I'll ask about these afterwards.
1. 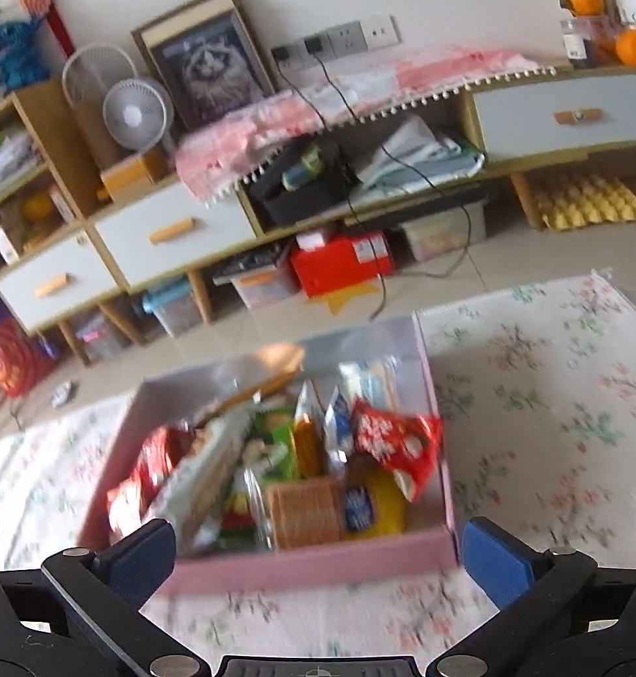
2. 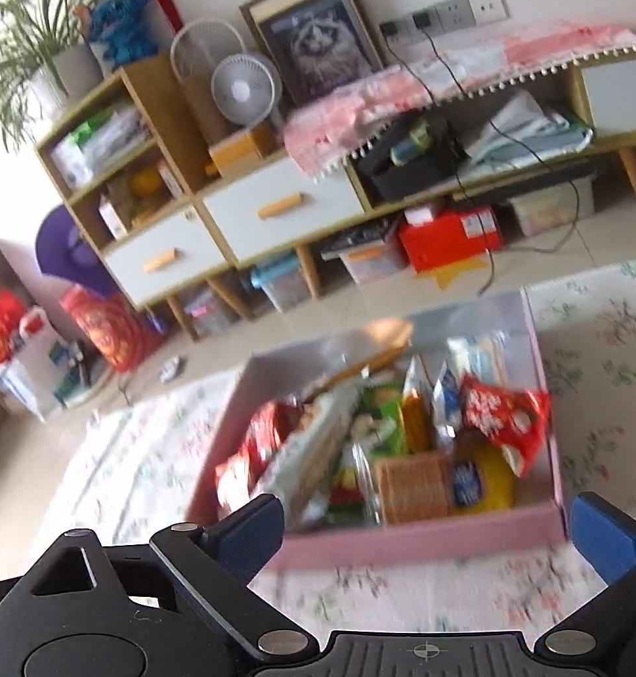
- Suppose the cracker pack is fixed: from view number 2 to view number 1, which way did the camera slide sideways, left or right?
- Right.
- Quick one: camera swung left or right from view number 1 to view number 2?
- Left.
